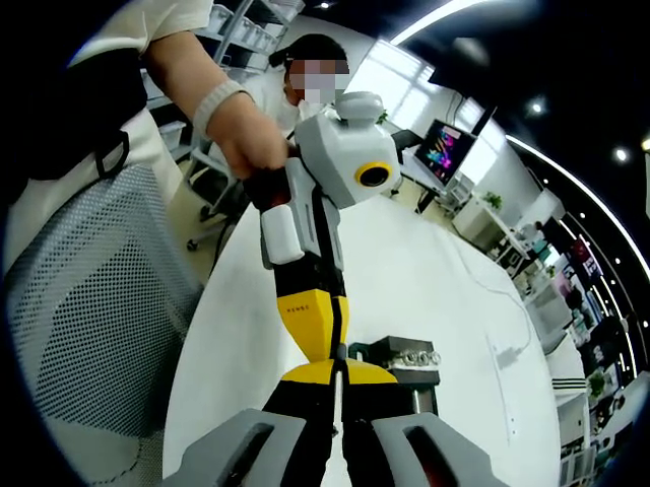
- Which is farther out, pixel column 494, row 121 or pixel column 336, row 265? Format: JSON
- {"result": "pixel column 494, row 121"}
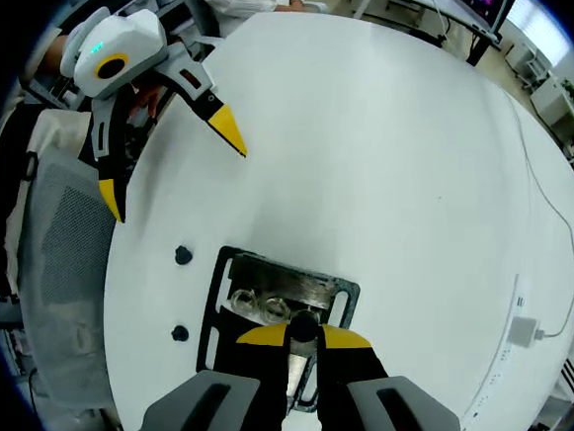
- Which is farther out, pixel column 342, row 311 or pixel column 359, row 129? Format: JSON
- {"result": "pixel column 359, row 129"}
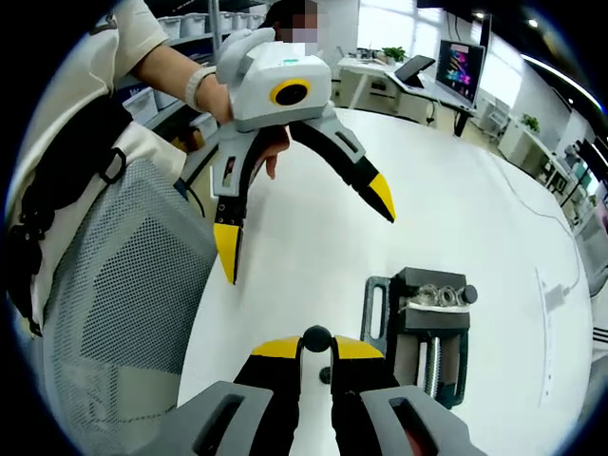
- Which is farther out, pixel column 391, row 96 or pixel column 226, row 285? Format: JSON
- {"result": "pixel column 391, row 96"}
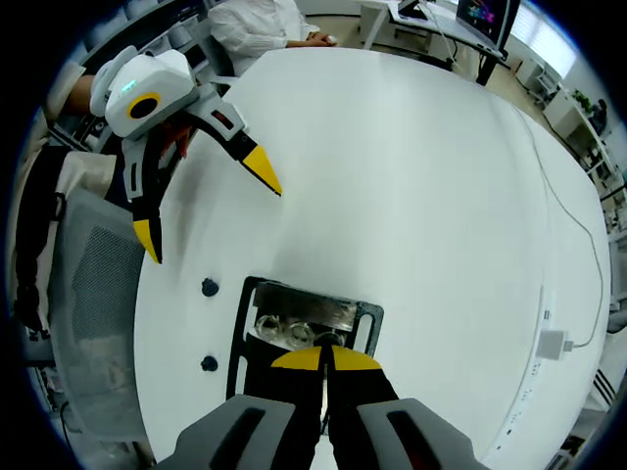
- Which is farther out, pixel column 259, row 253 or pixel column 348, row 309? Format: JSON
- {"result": "pixel column 259, row 253"}
